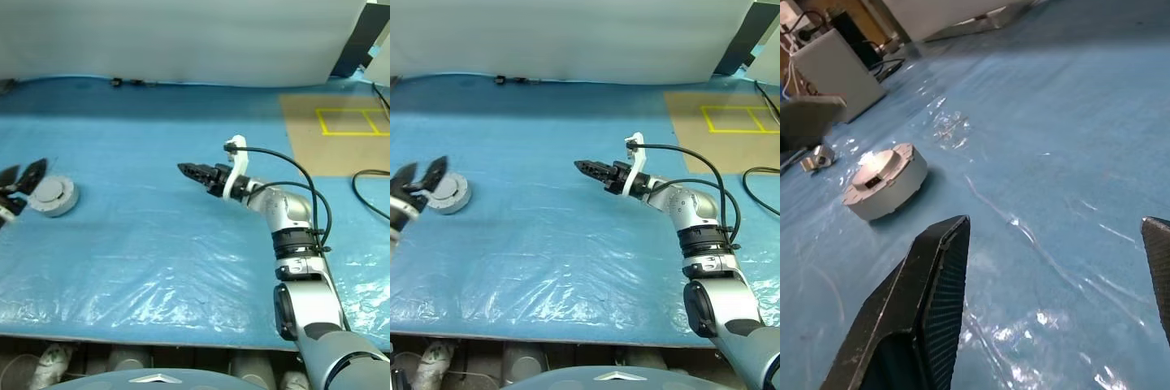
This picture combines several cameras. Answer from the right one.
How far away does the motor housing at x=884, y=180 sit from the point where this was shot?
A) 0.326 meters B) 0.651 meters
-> A) 0.326 meters
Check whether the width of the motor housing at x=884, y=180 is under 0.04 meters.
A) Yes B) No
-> B) No
